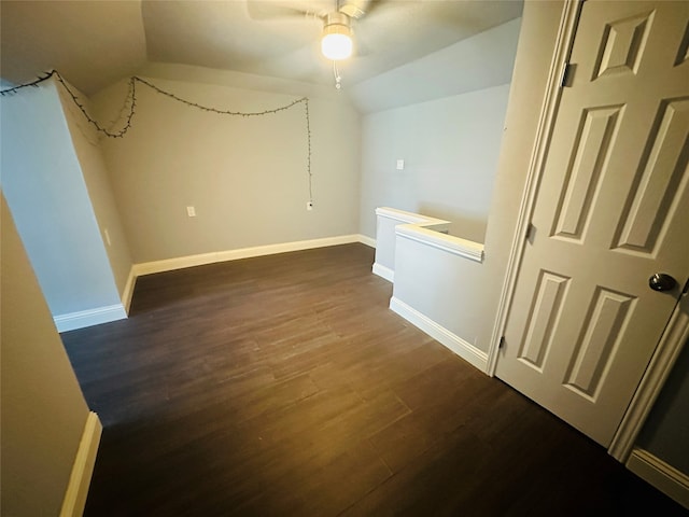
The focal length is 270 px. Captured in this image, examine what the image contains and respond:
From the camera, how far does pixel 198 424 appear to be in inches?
56.4

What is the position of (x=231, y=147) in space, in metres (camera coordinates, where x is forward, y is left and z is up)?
(3.43, 1.45, 1.44)

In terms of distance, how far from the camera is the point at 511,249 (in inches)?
59.7

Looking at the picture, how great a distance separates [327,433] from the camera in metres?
1.39

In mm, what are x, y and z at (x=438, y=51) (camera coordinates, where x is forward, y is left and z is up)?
(2420, -858, 1887)

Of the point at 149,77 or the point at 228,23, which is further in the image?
the point at 149,77

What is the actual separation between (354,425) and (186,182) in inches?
130

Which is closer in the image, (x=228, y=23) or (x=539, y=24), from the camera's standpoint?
(x=539, y=24)

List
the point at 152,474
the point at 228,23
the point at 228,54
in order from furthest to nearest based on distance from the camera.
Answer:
1. the point at 228,54
2. the point at 228,23
3. the point at 152,474

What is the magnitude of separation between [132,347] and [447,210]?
3.35 m

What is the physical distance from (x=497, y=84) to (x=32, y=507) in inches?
149

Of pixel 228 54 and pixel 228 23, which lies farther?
pixel 228 54

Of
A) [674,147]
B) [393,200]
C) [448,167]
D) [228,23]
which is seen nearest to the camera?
[674,147]

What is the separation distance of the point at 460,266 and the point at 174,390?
6.61 ft

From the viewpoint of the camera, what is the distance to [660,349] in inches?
43.4

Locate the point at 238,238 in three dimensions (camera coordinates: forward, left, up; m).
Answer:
(3.80, 1.52, 0.28)

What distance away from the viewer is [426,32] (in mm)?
2143

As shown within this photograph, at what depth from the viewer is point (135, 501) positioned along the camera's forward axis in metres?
1.10

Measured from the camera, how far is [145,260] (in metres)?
3.30

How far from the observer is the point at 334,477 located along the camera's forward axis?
1.20 m

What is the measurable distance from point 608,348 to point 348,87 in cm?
379

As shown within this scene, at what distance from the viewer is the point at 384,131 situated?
388cm

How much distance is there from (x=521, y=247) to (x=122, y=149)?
3.87 metres
